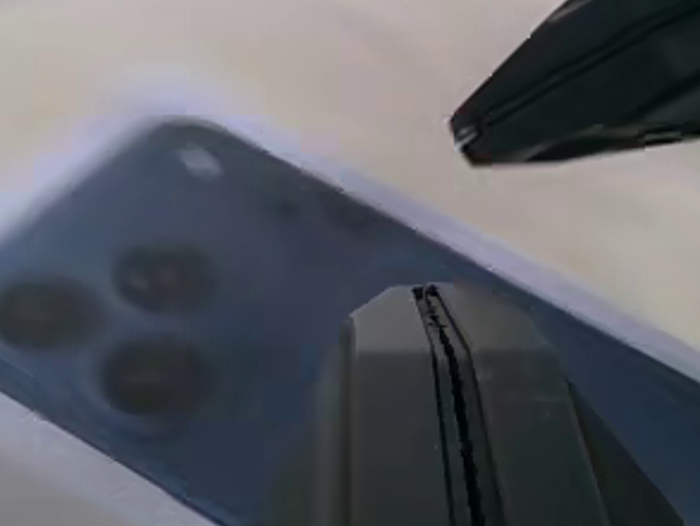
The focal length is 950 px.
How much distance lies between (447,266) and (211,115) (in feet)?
0.181

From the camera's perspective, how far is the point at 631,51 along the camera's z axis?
128mm

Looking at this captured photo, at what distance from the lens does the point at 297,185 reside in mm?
168

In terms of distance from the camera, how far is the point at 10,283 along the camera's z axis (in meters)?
0.127

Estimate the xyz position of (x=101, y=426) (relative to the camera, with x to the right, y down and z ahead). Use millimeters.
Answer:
(-31, 20, 116)

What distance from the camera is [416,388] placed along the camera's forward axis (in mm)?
74

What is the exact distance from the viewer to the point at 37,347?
122mm

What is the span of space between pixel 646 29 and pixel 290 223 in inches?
2.49

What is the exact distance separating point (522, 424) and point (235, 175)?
103 mm

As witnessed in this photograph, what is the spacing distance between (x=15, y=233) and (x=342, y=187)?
0.202 ft

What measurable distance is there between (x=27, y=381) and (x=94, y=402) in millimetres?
11

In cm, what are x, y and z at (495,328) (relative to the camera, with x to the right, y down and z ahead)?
(1.3, 0.6, 8.2)

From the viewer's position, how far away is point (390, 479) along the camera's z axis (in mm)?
66

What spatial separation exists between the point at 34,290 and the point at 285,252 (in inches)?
1.59

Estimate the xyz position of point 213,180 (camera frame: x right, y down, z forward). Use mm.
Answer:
(-23, -14, 160)

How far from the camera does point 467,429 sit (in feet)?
0.232

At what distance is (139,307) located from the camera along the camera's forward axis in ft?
0.429

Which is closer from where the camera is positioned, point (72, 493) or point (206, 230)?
point (72, 493)

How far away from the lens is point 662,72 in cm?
12.8
